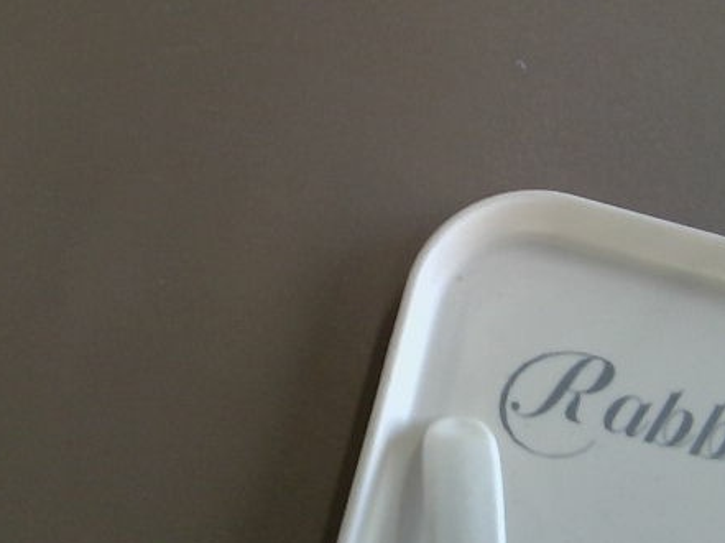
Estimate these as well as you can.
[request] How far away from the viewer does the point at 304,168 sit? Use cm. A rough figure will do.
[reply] Approx. 20 cm.
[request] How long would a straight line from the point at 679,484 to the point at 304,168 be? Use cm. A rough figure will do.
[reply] Approx. 12 cm.
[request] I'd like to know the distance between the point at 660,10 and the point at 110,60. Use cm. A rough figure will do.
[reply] Approx. 16 cm.
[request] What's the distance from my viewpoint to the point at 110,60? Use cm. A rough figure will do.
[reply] Approx. 21 cm.
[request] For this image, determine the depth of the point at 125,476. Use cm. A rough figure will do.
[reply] Approx. 18 cm.
